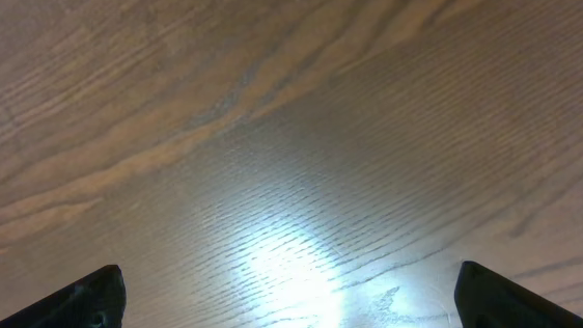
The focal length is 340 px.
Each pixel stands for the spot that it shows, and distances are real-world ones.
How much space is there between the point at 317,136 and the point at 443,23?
119mm

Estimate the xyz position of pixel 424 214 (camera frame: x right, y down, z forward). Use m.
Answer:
(0.106, 0.040, 0.269)

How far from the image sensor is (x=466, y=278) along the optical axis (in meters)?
0.091

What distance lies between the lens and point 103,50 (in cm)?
25.2

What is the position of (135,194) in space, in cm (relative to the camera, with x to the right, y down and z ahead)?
(-12.9, 2.5, 27.6)

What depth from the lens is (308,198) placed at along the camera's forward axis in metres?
0.271

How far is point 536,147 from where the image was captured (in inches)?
10.00

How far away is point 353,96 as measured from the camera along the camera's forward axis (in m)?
0.252

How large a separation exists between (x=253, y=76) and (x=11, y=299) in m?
0.304

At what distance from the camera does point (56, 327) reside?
6.8cm

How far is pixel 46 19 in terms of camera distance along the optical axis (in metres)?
0.248

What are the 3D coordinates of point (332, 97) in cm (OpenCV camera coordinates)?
(3.0, -5.0, 25.2)

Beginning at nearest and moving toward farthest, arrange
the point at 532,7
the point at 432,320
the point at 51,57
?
the point at 532,7, the point at 51,57, the point at 432,320

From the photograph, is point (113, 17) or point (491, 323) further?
point (113, 17)

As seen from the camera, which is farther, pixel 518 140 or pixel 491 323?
pixel 518 140

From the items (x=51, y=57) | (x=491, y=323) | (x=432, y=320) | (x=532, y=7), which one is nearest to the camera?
(x=491, y=323)

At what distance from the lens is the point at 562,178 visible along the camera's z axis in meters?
0.258

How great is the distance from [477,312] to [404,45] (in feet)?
0.663

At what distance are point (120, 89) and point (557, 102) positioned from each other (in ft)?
1.071

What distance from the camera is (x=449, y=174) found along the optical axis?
261mm

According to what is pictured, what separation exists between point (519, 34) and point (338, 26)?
0.127 m

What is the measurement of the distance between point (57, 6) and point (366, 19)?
22.7 centimetres

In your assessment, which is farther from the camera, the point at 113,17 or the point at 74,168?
the point at 74,168
